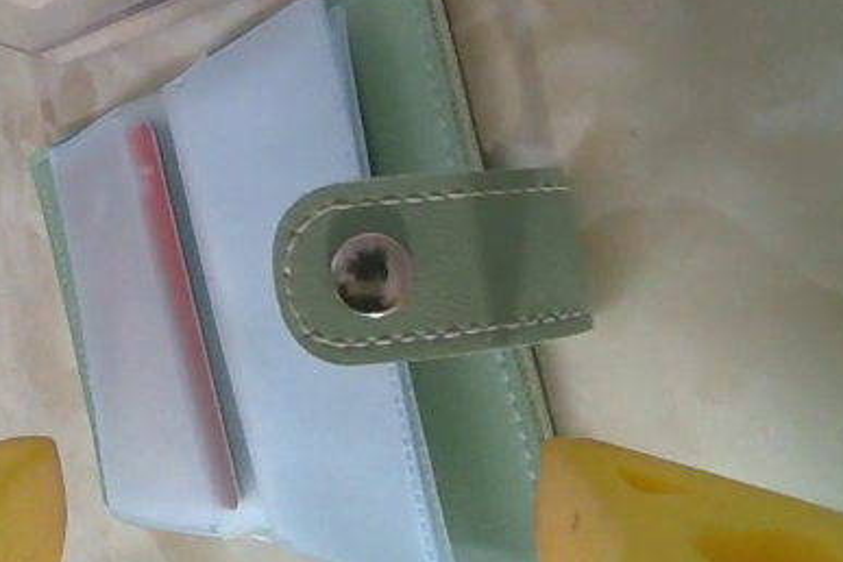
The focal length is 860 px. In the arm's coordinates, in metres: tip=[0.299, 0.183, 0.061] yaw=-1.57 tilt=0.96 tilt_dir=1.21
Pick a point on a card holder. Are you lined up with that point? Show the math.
Card holder: at (386, 432)
Going straight down, the gripper lands at: (564, 374)
Error right in the picture ≈ -0.025 m
Error up in the picture ≈ -0.015 m
Picture right, in the arm's axes = (cos(yaw), sin(yaw)) = (cos(-1.57), sin(-1.57)) = (0.001, -1.000)
Picture up, in the arm's axes = (-sin(yaw), cos(yaw)) = (1.000, 0.001)
Move = error right · picture right + error up · picture up = -0.025 · (0.001, -1.000) + (-0.015) · (1.000, 0.001) = (-0.015, 0.025) m
New position = tip + move = (0.299, 0.183) + (-0.015, 0.025) = (0.284, 0.208) m
Length of the move = √((-0.015)² + 0.025²) = 0.029 m
Lined up (within 0.02 m)? 0.029 ≥ 0.02, so no
